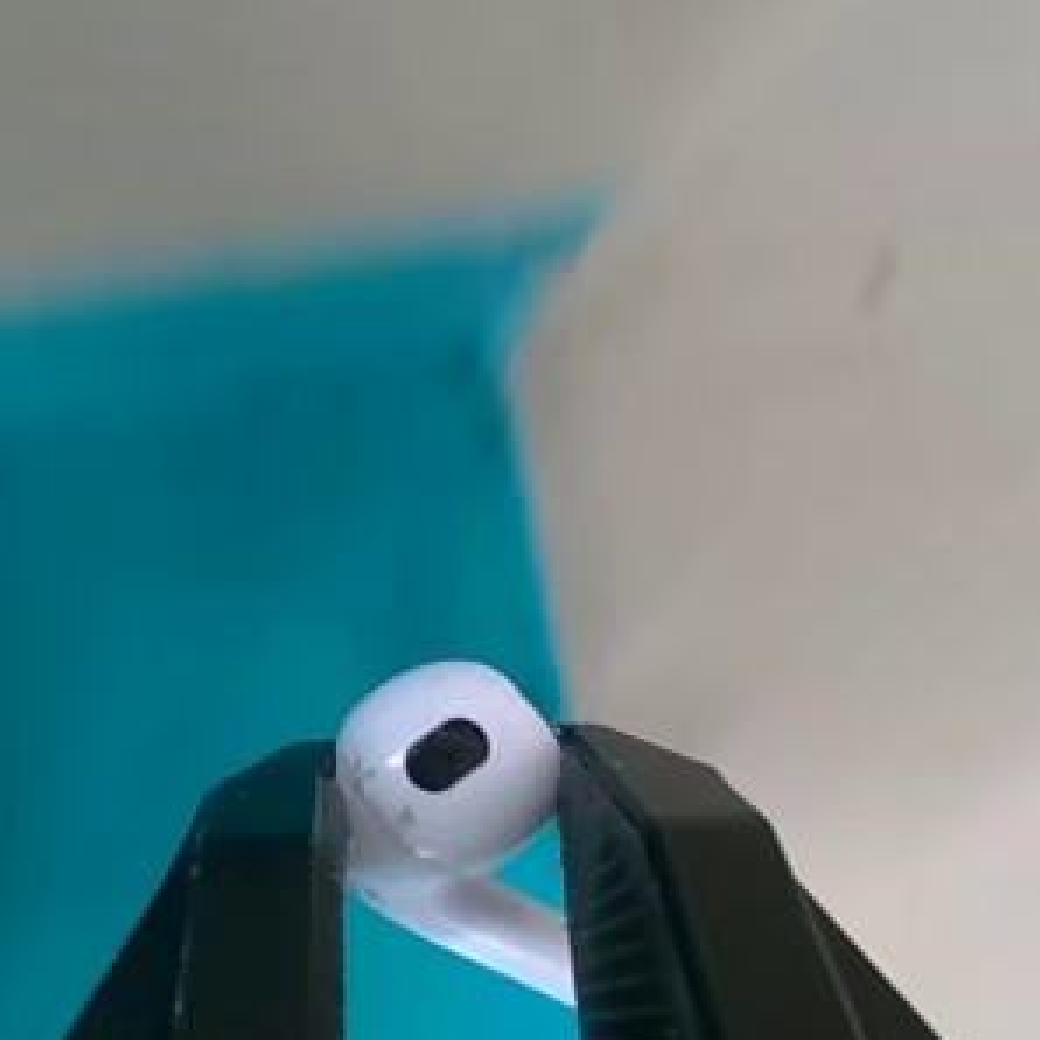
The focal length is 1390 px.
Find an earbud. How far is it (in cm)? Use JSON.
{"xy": [449, 761], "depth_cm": 9.6}
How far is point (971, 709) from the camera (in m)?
0.133
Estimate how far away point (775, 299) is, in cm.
12.5
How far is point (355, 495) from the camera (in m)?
0.112
